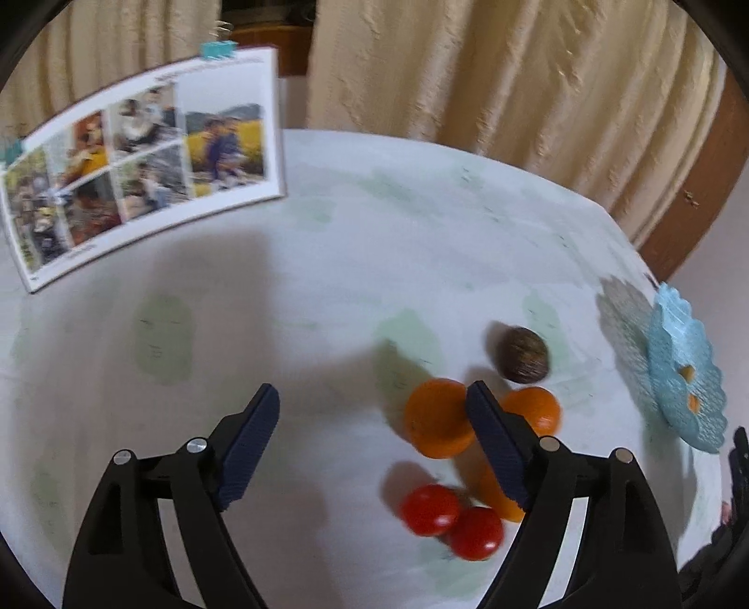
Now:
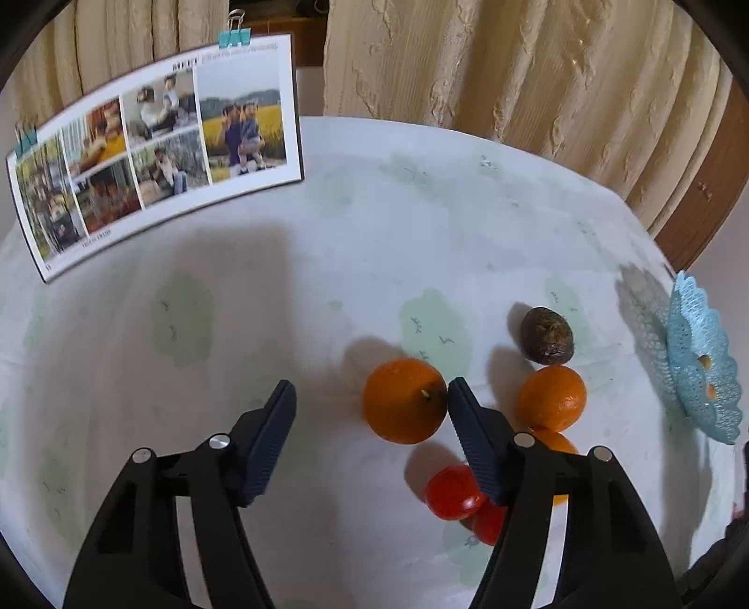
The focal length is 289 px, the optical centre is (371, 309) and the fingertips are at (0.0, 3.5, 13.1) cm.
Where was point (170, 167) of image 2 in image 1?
[151, 181]
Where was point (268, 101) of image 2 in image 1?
[250, 116]
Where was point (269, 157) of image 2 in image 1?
[249, 172]
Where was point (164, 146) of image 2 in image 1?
[146, 160]
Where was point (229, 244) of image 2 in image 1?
[209, 261]
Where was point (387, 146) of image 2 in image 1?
[369, 161]
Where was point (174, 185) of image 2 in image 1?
[156, 200]
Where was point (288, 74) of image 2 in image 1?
[270, 88]
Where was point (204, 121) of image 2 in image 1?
[188, 135]
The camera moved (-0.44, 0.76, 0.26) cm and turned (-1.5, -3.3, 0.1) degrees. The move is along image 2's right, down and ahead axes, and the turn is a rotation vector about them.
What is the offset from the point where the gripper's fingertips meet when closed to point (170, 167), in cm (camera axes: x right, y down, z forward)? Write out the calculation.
In image 1: (151, 181)
Lens distortion: too large to triangulate
Depth by eye ≈ 17.1 cm
Right of the camera ≈ -16.4 cm
Down from the camera ≈ -11.6 cm
Offset = (right, down, depth) - fingertips = (-16.4, -11.6, 17.1) - (0.0, 3.5, 13.1) = (-16.4, -15.1, 4.0) cm
Between the fingers? no
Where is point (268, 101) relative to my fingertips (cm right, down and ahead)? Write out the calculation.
In image 1: (250, 116)
Lens distortion: too large to triangulate
Depth by eye ≈ 18.0 cm
Right of the camera ≈ -8.4 cm
Down from the camera ≈ -17.0 cm
Offset = (right, down, depth) - fingertips = (-8.4, -17.0, 18.0) - (0.0, 3.5, 13.1) = (-8.4, -20.5, 4.9) cm
Between the fingers? no
